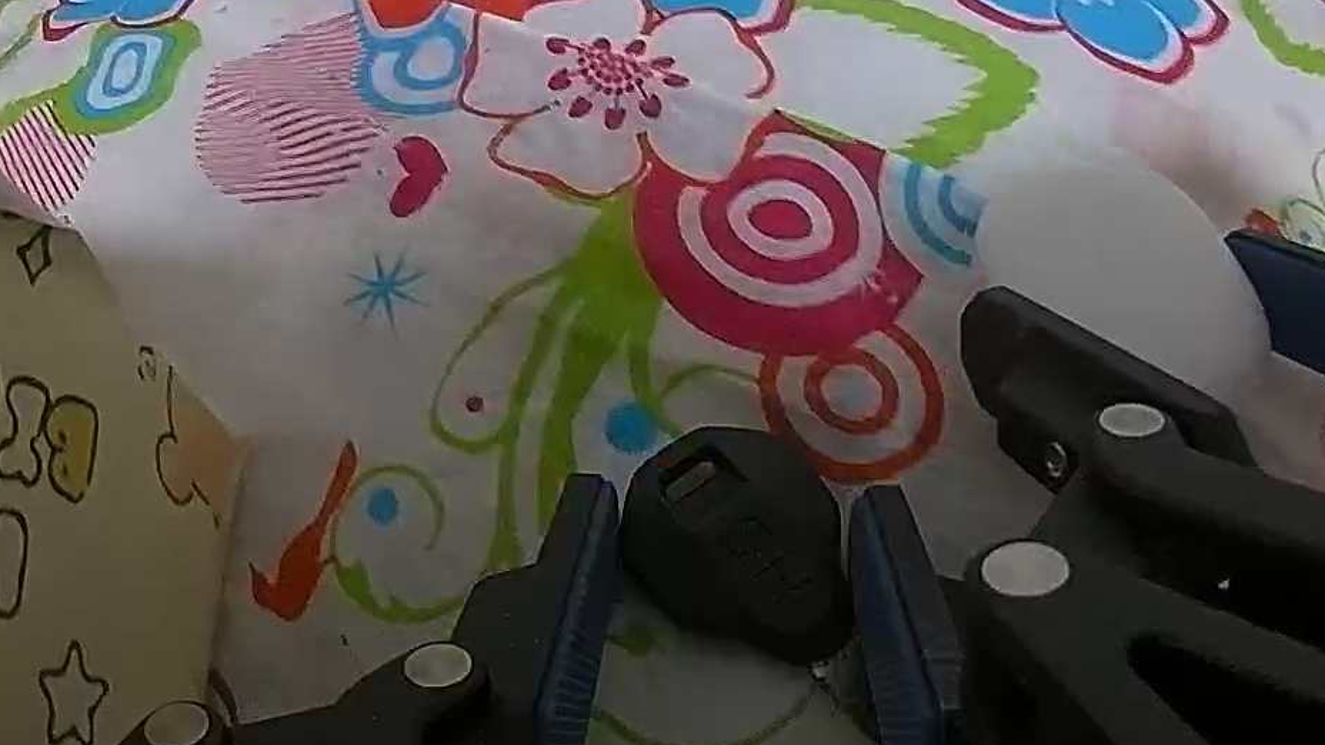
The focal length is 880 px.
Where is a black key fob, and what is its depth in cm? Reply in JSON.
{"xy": [737, 541], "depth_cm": 11.9}
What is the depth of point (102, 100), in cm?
18.8
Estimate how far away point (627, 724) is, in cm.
11.1
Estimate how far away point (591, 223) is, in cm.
16.2
